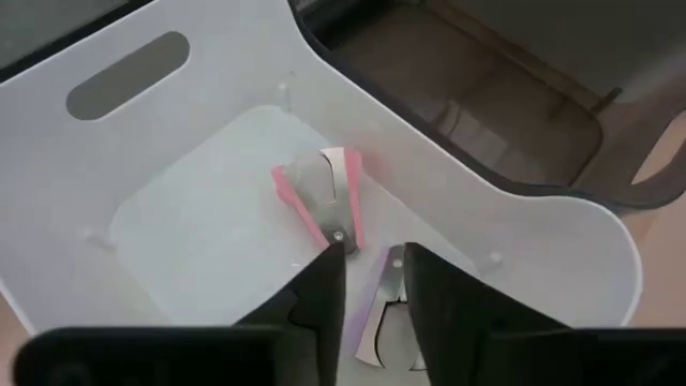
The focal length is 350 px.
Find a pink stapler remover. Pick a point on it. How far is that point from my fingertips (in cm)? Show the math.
Where the fingertips would meet: pixel (377, 256), depth: about 11.0 cm
Pink stapler remover: pixel (317, 181), depth: about 17.3 cm
Ahead = object depth - fingertip depth = 17.3 - 11.0 = 6.3 cm
Right of the fingertips: about -2.4 cm
Down from the fingertips: about -2.6 cm
Straight-line distance = sqrt(ahead^2 + right^2 + down^2) = sqrt(6.3^2 + (-2.4)^2 + (-2.6)^2) = 7.2 cm
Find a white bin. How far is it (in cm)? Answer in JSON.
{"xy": [153, 237], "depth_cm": 17.4}
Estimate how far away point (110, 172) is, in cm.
16.5
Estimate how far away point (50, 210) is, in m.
0.139
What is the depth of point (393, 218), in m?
0.183
